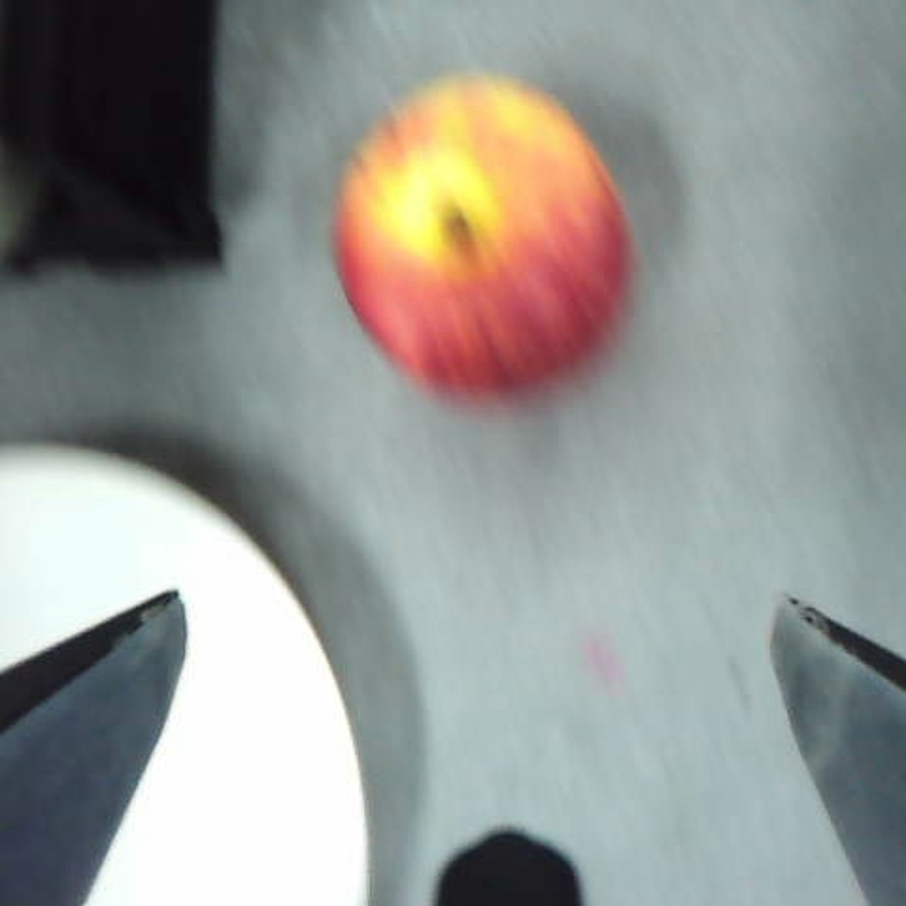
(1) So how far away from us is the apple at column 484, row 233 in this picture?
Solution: 19.4 cm
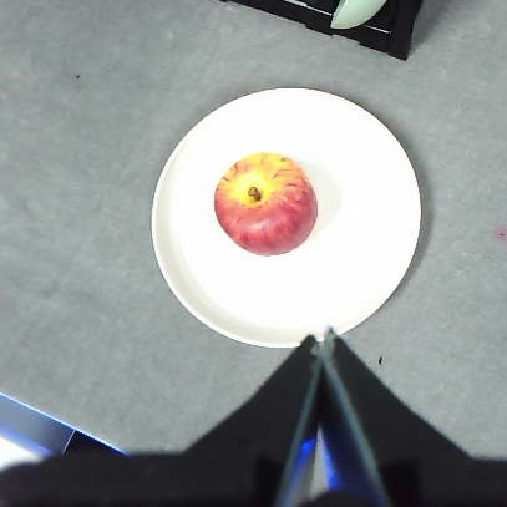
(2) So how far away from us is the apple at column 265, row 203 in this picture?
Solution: 38.4 cm
